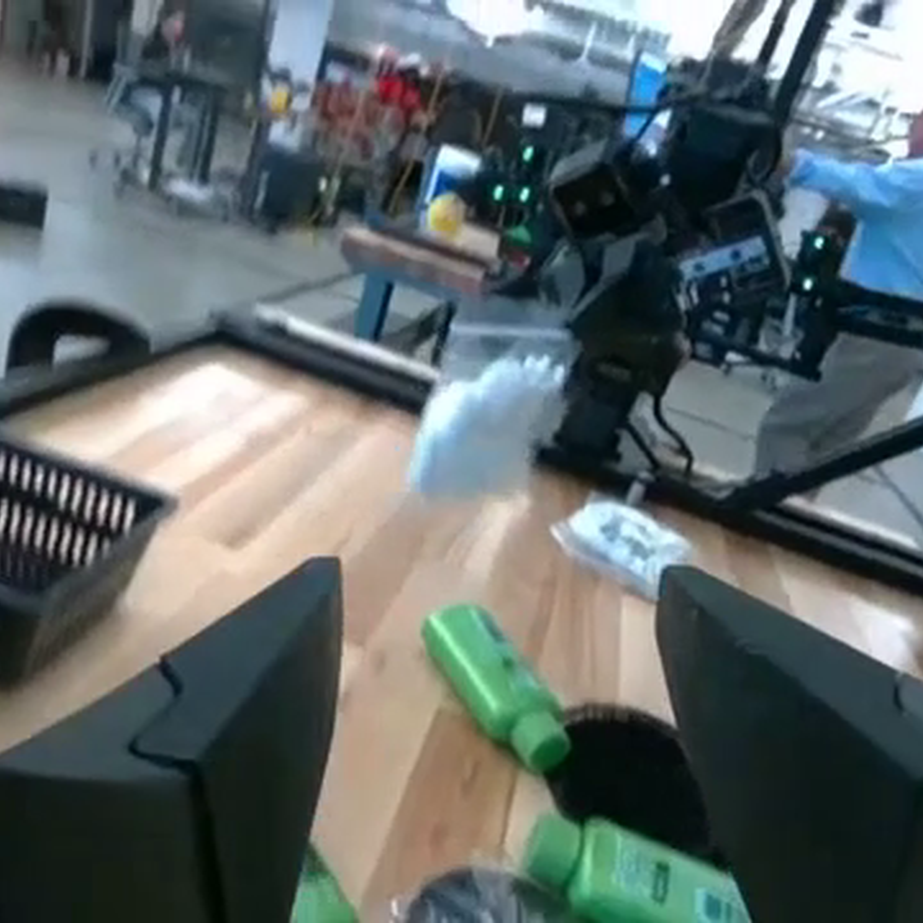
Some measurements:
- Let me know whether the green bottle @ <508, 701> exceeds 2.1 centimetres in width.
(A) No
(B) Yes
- (B)
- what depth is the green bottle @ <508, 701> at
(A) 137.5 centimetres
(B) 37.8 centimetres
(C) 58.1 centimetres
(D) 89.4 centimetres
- (B)
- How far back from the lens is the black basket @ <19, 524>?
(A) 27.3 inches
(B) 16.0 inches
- (B)
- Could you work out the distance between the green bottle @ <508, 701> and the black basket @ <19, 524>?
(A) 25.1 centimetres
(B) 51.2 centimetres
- (A)
